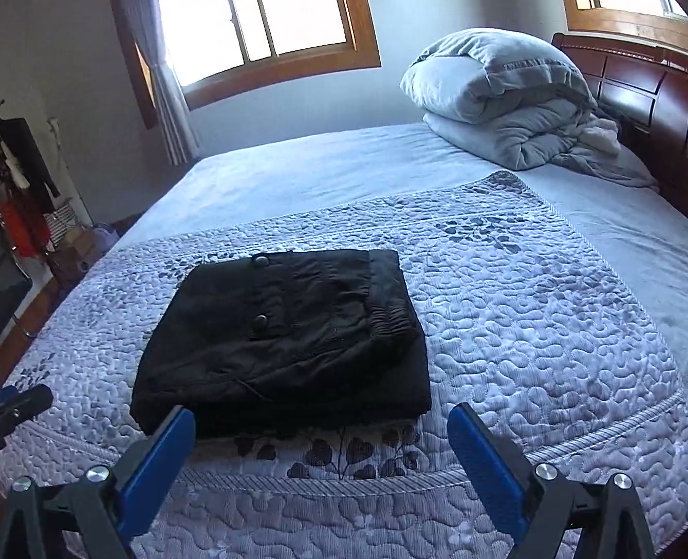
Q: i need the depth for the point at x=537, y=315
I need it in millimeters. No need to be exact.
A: 369
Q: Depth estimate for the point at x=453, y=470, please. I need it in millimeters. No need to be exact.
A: 247
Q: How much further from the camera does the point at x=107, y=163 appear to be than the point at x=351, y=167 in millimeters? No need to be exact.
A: 903
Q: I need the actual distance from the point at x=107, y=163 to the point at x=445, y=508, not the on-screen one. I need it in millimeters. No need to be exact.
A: 2910
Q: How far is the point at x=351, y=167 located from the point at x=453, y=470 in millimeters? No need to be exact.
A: 972
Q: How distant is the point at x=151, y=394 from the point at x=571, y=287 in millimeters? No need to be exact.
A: 578
